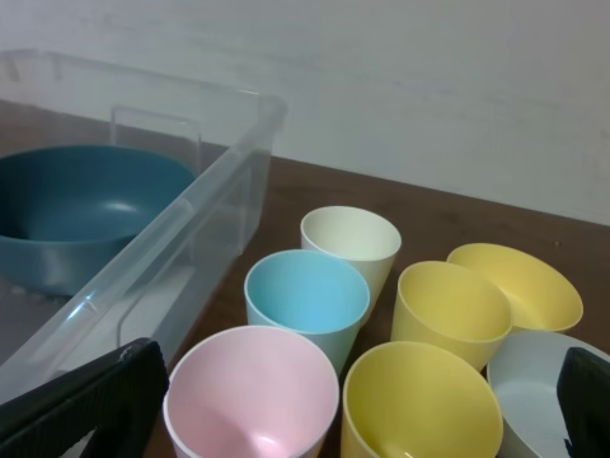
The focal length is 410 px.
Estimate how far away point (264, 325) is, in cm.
22.7
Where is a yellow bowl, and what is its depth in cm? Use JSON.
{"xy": [451, 311], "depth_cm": 31.2}
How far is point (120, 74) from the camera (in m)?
0.399
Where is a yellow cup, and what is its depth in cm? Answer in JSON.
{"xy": [544, 298], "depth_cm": 39.0}
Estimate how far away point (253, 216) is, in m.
0.409
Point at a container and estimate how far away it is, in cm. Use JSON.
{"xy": [38, 99], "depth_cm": 41.0}
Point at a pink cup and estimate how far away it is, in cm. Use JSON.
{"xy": [250, 402], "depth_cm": 23.8}
